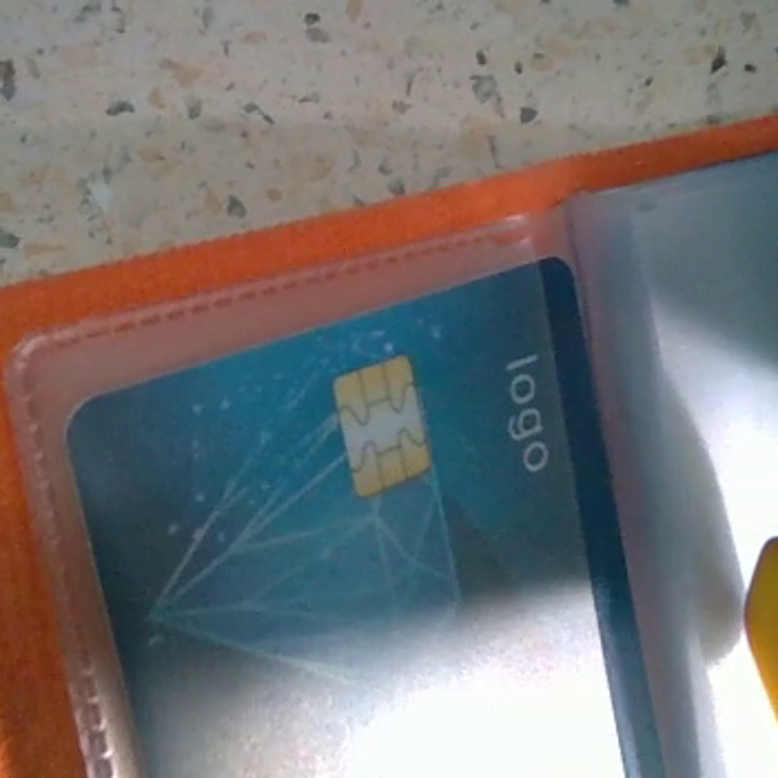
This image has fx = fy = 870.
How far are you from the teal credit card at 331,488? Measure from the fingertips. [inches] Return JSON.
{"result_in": 0.4}
